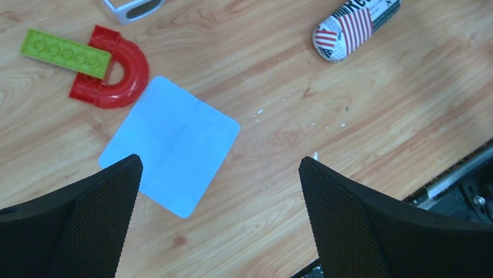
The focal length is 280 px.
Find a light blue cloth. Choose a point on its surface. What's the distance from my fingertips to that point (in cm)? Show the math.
Where the fingertips would meet: pixel (218, 158), depth ≈ 14.9 cm
Light blue cloth: pixel (175, 130), depth ≈ 37.0 cm
Ahead = object depth - fingertip depth = 37.0 - 14.9 = 22.1 cm
Right of the fingertips ≈ -5.8 cm
Down from the fingertips ≈ -0.9 cm
Total distance = √(ahead² + right² + down²) = √(22.1² + (-5.8)² + (-0.9)²) = 22.9 cm
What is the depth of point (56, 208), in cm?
7.6
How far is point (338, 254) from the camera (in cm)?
9.8
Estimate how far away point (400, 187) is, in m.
0.413
